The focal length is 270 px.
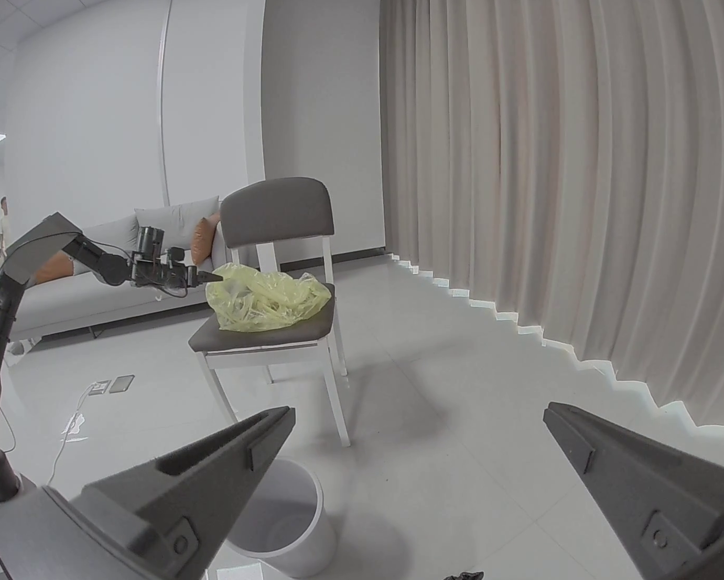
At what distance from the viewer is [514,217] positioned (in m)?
1.219

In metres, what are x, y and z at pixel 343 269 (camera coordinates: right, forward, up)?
(-0.180, 2.648, 0.201)

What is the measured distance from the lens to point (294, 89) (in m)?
2.153

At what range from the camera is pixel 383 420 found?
0.905 metres

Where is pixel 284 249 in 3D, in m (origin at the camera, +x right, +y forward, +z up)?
(-0.744, 2.600, 0.378)

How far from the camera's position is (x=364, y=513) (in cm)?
60.5

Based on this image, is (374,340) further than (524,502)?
Yes

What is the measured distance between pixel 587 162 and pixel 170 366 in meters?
2.187

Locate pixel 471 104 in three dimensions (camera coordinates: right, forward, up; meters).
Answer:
(0.581, 1.256, 1.057)

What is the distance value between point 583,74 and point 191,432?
2042 millimetres

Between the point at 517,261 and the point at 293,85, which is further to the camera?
the point at 293,85

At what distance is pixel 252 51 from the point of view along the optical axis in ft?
4.534

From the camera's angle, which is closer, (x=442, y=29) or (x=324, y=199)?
(x=324, y=199)

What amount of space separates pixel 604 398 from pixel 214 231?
2.258 m

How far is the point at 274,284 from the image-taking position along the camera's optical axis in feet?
2.302

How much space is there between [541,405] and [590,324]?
400 mm

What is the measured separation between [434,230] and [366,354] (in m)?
1.084

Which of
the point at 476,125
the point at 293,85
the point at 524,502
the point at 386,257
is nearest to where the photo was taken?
the point at 524,502

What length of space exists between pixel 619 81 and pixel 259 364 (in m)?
1.464

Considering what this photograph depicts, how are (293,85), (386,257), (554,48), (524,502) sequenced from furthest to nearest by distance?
(386,257) → (293,85) → (554,48) → (524,502)

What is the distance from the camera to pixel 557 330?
105.6 cm

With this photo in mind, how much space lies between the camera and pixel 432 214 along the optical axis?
187.0 cm

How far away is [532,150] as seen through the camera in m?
0.953
